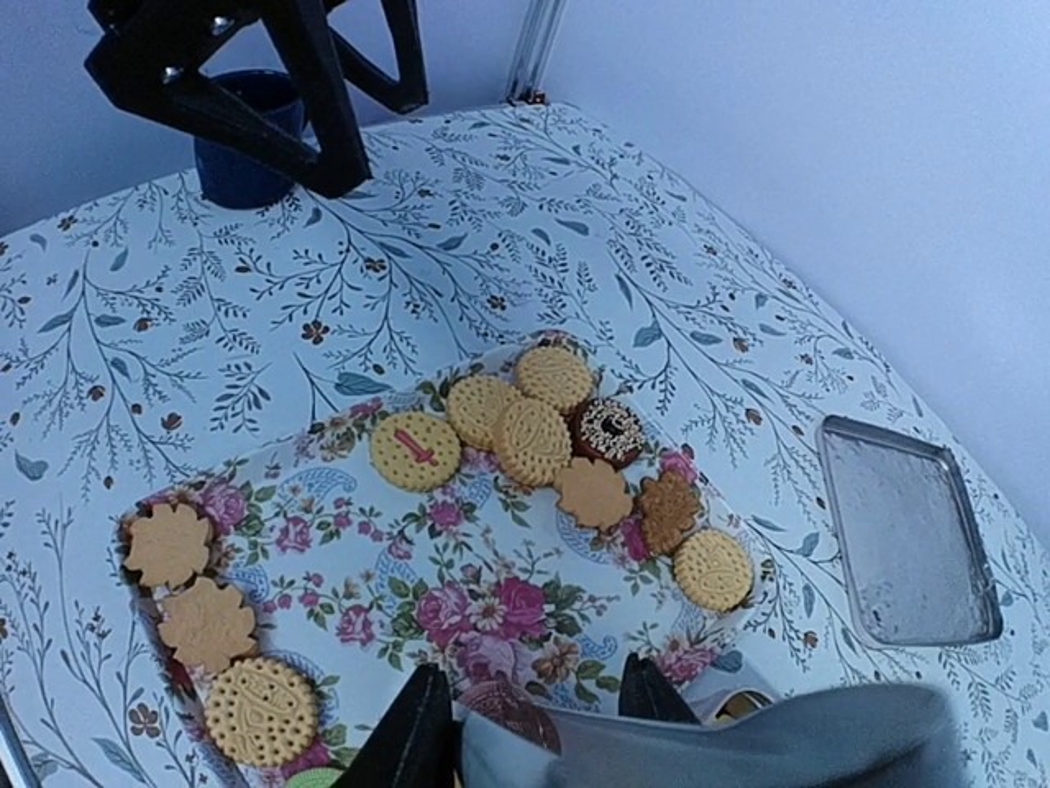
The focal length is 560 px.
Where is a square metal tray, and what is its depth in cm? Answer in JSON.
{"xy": [921, 583], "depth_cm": 32.5}
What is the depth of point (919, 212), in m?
0.422
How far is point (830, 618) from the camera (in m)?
0.295
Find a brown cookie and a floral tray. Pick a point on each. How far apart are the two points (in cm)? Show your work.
Brown cookie: pixel (593, 488), depth: about 29.3 cm
Floral tray: pixel (369, 581), depth: about 24.3 cm
Gap across the image: about 11.4 cm
Depth gap = 29.3 - 24.3 = 5.0 cm
Straight-line distance = sqrt(gap across the image^2 + depth gap^2) = sqrt(11.4^2 + 5.0^2) = 12.4 cm
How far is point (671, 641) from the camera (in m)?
0.262
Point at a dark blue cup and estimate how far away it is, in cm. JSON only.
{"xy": [235, 181], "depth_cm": 35.8}
